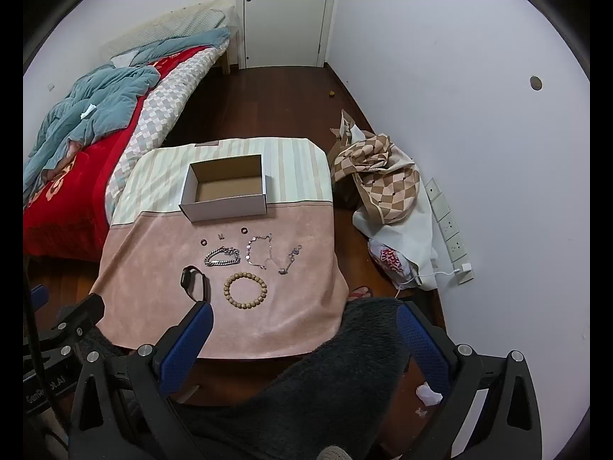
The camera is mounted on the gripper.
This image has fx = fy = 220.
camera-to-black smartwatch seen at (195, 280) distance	39 cm
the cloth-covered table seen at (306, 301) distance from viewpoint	39 cm
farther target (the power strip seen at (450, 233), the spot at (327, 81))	The spot at (327, 81)
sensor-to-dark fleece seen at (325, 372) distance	28 cm
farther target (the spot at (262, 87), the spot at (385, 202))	The spot at (262, 87)
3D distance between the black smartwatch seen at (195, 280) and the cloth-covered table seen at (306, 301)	22 cm
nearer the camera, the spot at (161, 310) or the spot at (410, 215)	The spot at (161, 310)
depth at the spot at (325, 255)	44 cm
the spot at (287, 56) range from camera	173 cm
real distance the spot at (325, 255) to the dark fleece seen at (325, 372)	23 cm
